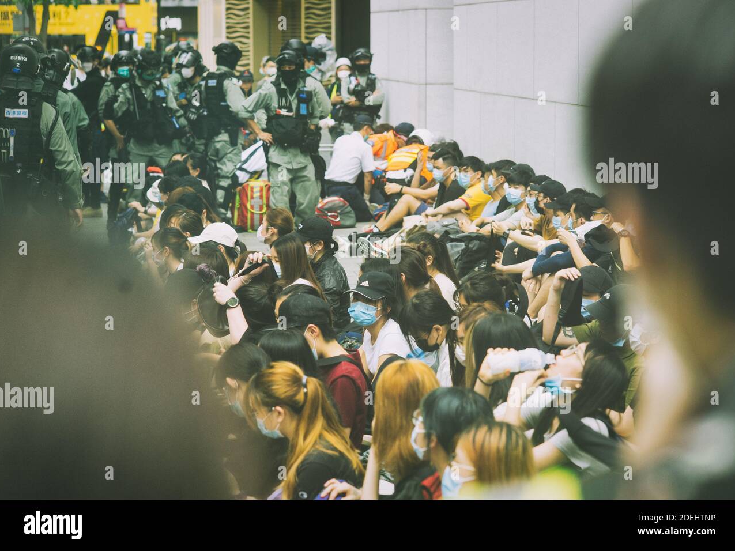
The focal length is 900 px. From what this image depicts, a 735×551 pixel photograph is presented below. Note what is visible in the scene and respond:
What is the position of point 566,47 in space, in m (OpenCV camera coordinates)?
(1.93, -2.21, 8.75)

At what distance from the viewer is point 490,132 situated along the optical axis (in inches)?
464

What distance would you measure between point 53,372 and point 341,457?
2.08 metres

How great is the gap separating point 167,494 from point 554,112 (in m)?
6.39

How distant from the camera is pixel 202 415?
503cm

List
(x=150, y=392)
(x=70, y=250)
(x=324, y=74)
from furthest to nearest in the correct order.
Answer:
(x=324, y=74), (x=70, y=250), (x=150, y=392)

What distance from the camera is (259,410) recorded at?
3968 mm

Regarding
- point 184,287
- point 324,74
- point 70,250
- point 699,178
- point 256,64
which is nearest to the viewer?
point 699,178

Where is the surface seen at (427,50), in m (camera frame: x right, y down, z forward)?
(1.10, -4.11, 16.50)

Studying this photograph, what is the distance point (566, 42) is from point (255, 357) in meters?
5.71

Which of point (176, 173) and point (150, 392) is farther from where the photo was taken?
point (176, 173)

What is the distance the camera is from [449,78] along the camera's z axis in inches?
638

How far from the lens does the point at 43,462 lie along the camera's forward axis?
4074mm

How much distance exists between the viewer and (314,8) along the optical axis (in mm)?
30301

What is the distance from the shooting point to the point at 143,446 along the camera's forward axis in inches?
178

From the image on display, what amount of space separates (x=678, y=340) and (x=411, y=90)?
55.3ft

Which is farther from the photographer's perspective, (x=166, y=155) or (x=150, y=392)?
(x=166, y=155)

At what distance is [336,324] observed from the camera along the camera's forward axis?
21.8 feet

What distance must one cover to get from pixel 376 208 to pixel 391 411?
9018 mm

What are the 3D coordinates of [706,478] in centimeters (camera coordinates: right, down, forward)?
(27, 16, 71)

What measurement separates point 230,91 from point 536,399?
33.1 feet

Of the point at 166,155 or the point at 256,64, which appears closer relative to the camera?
the point at 166,155

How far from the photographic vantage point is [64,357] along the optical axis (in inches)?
206
